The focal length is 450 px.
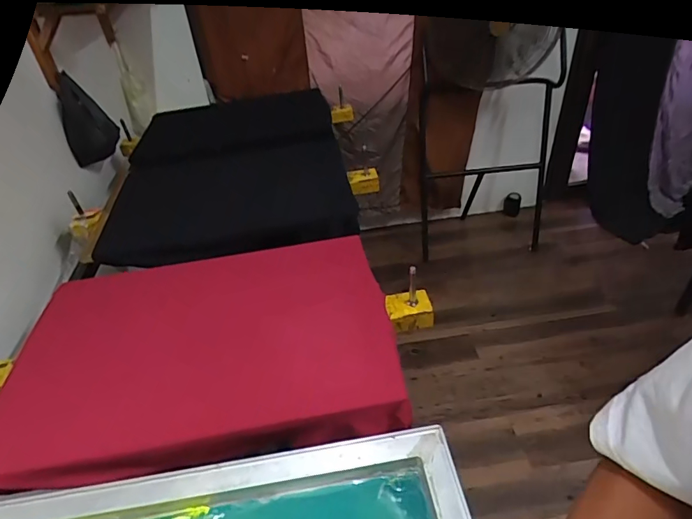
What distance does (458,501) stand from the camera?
492 mm

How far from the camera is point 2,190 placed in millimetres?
1065

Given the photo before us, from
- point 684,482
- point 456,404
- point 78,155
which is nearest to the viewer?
point 684,482

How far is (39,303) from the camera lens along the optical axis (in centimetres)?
111.1

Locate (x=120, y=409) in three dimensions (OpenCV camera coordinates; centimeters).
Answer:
(-32.5, 21.7, 65.2)

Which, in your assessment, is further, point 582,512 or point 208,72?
point 208,72

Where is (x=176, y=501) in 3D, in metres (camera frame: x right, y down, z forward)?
(-0.199, 0.285, 0.532)

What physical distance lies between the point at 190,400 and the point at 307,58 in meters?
1.43

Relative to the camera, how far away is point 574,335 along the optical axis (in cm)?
179.5

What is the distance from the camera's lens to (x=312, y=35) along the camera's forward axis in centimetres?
163.7

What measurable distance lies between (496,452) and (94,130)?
156.0cm

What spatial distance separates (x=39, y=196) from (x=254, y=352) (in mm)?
825

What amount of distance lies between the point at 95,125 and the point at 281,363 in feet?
3.31

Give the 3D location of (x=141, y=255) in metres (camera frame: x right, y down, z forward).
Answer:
(-0.580, -0.010, 1.286)

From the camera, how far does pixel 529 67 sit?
81.79 inches

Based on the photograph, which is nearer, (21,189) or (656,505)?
(656,505)

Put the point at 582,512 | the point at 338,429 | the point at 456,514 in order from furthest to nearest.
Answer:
1. the point at 338,429
2. the point at 456,514
3. the point at 582,512

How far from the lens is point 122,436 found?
0.63m

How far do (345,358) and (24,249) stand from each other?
0.89m

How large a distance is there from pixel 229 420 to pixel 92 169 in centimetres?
112.1

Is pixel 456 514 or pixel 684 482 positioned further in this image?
pixel 456 514

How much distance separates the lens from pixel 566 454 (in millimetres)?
1421

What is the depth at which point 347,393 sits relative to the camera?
661 millimetres
